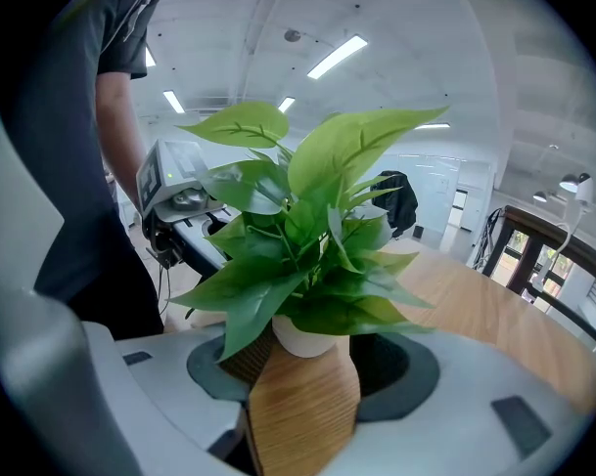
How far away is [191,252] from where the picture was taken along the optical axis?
13.9 centimetres

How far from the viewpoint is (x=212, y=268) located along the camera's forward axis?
13.7cm

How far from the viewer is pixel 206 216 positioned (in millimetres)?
174

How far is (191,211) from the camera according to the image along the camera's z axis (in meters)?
0.159

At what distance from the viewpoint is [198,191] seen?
0.547 feet

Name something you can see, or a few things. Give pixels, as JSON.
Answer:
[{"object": "small white pot", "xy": [305, 337]}]

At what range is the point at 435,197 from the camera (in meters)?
3.268

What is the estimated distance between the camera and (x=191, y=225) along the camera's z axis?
15.0 centimetres
